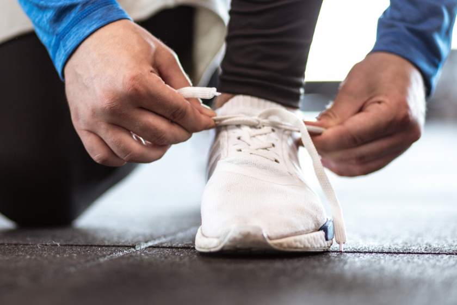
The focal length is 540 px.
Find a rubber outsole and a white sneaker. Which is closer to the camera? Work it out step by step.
Rubber outsole: pixel (264, 243), depth ≈ 40.0 cm
White sneaker: pixel (263, 184), depth ≈ 46.0 cm
Compare the depths: 40.0 < 46.0
Closer to the camera: rubber outsole
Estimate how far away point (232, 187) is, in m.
0.45
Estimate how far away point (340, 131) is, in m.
0.54
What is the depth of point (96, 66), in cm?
47.6
